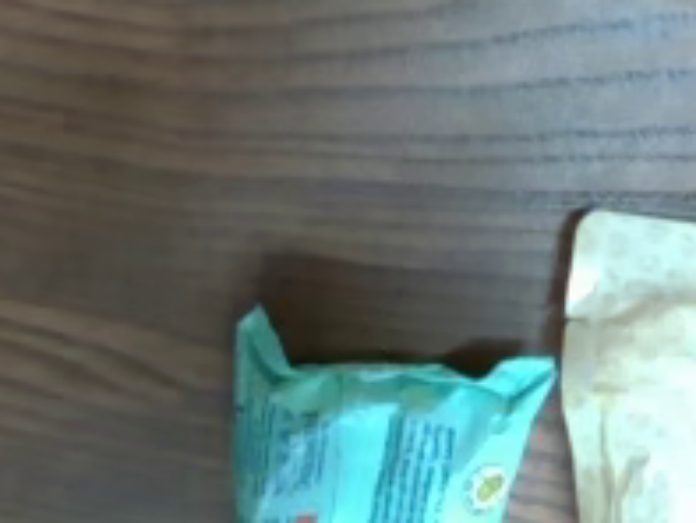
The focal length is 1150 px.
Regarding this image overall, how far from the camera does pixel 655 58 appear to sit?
0.938ft

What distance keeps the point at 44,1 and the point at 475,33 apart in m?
0.109

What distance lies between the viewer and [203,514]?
0.309 metres

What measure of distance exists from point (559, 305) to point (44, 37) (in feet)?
0.485

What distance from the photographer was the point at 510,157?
0.291m

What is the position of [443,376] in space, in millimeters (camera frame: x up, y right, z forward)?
(-27, 23, 275)

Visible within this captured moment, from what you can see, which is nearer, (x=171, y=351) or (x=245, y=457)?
(x=245, y=457)

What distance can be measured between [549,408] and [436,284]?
43 millimetres

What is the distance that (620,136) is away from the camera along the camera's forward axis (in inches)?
11.39

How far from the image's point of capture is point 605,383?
10.95 inches

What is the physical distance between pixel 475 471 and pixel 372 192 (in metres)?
0.073

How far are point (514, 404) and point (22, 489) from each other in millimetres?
131

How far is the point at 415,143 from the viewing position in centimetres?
29.1

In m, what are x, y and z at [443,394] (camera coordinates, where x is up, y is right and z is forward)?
(-0.030, 0.023, 0.272)

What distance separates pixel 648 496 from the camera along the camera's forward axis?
273 millimetres

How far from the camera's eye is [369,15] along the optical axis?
28.6 centimetres

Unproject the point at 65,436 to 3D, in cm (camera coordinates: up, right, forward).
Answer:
(-4.4, -7.3, 30.7)

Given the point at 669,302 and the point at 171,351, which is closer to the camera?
the point at 669,302

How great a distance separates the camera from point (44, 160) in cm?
29.5
